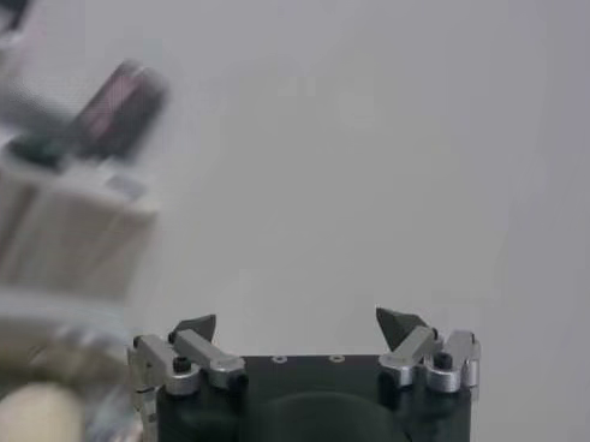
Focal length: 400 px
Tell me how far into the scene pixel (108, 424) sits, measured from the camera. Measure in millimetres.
363 millimetres
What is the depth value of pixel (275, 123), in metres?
0.748 metres
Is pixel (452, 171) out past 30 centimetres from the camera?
yes
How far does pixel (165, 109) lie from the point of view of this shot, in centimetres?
99.6 centimetres
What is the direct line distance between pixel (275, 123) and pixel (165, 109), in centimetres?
39.6 centimetres
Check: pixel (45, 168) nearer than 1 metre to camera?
yes
